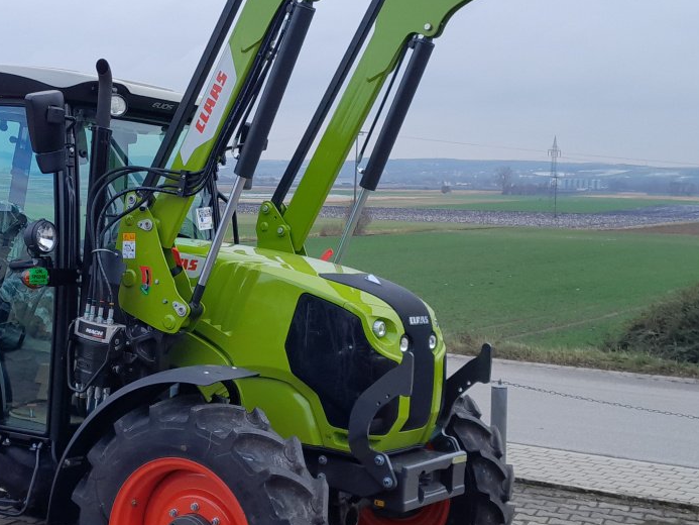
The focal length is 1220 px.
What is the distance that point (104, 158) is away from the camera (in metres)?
5.26

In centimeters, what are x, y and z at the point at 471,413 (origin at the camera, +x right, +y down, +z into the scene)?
(56, 71, 586)

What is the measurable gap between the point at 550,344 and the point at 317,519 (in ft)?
48.2

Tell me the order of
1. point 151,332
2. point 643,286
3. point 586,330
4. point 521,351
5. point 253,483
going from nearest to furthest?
1. point 253,483
2. point 151,332
3. point 521,351
4. point 586,330
5. point 643,286

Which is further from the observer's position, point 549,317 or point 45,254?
point 549,317

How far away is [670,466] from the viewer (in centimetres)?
981

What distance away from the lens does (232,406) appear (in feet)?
15.6

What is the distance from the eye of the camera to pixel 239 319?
209 inches

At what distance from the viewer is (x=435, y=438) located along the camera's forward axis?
5.67 meters

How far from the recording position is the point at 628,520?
8006mm

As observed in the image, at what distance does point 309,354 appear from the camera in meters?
5.19

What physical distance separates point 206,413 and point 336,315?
761 millimetres

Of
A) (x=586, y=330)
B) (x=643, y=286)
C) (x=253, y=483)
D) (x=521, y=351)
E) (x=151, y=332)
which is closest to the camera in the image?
(x=253, y=483)

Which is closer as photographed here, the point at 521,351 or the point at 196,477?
the point at 196,477

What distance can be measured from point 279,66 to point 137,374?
4.90 ft

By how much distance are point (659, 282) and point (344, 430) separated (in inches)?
1045

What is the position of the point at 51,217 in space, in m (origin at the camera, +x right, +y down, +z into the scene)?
(-1.36, -0.21, 5.48)

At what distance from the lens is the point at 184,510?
475cm

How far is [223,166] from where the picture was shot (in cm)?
547

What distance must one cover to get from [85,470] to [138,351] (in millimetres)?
603

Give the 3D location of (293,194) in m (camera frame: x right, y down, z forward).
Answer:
(-0.28, -0.33, 5.92)

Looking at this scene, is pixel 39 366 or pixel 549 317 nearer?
pixel 39 366

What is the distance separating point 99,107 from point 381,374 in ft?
5.29
